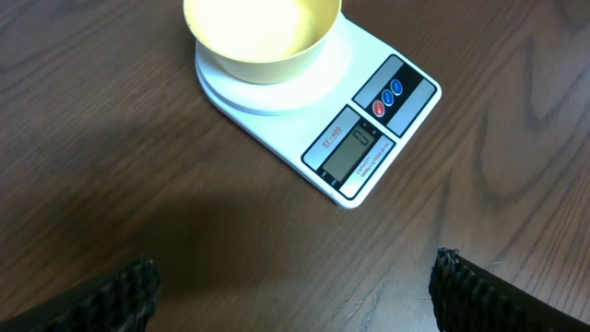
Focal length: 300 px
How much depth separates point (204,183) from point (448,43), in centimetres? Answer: roughly 5.5 centimetres
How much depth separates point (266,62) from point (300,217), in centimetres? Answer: roughly 4.5 centimetres
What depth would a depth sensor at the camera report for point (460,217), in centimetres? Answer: roughly 25.4 centimetres
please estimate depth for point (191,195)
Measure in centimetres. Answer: roughly 25.8 centimetres
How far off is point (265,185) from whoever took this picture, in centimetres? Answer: roughly 26.1 centimetres
